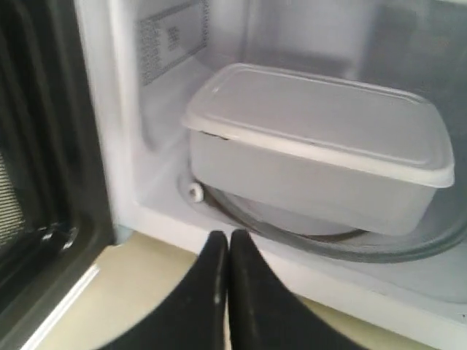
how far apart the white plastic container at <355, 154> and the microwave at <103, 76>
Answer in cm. 16.5 cm
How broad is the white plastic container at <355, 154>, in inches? 7.0 in
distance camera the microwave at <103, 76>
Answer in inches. 8.5 in
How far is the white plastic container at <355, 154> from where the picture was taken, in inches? 9.2 in
